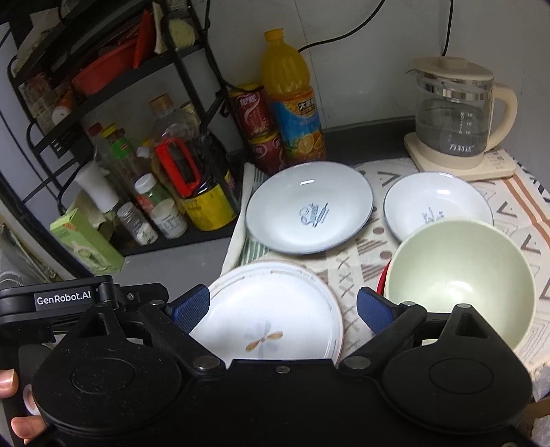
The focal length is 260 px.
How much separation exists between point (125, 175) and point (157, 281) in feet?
0.686

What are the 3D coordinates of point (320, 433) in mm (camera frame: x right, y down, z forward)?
(7, 39, 36)

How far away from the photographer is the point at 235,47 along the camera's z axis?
0.385m

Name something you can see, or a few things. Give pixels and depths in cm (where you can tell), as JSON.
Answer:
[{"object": "green bowl", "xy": [460, 275], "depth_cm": 22.9}, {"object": "flowered plate", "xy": [271, 323], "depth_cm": 30.7}, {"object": "patterned cloth", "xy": [515, 206]}]

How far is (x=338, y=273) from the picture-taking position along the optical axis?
13.18 inches

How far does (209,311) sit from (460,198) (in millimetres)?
415

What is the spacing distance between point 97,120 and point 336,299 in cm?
62.4

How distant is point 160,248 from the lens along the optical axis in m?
0.472

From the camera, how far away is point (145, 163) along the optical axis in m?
0.403

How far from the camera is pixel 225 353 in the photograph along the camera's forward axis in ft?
0.954

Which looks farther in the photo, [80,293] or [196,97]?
[196,97]

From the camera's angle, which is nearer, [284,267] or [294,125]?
[284,267]

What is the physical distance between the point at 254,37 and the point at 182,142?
9.69 inches

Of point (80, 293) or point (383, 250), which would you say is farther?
point (383, 250)

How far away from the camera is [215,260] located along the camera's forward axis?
0.419 metres

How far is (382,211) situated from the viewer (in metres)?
0.387

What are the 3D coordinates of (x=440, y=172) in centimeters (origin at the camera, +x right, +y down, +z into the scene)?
(26.4, -9.1, 36.1)

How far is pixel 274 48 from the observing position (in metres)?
0.339
